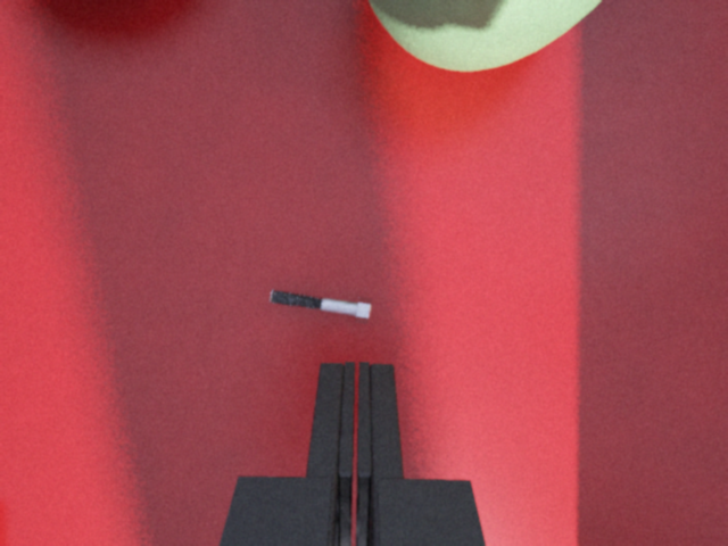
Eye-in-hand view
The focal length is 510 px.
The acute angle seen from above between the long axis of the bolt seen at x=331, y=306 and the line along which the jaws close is 8°.
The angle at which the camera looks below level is 85°.
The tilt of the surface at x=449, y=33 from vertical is 5°.
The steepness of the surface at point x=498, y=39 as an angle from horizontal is 86°.
